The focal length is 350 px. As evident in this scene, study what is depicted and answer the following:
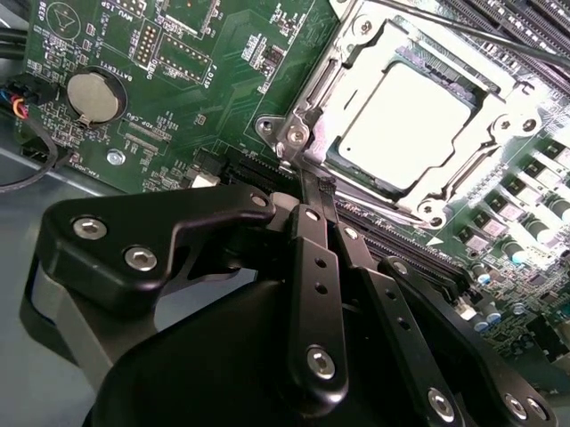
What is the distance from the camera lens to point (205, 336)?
0.068 metres

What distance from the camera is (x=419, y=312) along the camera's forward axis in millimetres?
103

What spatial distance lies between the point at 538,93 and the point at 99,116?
177 mm

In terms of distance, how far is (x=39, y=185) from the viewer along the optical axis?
14.8 cm

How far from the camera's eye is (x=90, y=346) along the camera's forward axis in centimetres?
6.4

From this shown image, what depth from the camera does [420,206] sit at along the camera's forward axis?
159mm

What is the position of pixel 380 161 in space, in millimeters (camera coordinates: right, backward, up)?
(41, -148, 21)

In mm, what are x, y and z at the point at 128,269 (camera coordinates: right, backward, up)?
(-30, -68, -11)

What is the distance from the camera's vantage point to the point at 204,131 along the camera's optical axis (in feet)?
0.496

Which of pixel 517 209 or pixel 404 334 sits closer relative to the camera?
pixel 404 334

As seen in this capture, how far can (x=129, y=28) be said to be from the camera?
13.1 centimetres

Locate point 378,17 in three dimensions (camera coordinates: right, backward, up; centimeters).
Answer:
(3.3, -12.3, 6.8)

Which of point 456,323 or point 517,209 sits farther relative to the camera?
point 517,209

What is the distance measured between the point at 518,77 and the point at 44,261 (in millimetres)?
165

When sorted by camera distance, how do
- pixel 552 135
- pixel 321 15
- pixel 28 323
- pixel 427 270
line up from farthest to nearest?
1. pixel 427 270
2. pixel 552 135
3. pixel 321 15
4. pixel 28 323

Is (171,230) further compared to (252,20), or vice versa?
(252,20)

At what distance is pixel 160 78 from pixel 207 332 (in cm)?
11.0

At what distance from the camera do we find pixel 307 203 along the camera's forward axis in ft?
0.427

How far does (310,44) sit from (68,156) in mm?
114

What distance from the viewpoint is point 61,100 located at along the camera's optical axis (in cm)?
14.6

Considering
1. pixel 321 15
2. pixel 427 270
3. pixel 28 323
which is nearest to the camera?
pixel 28 323

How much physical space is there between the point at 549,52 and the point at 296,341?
0.469ft

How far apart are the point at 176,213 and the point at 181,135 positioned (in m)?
0.075
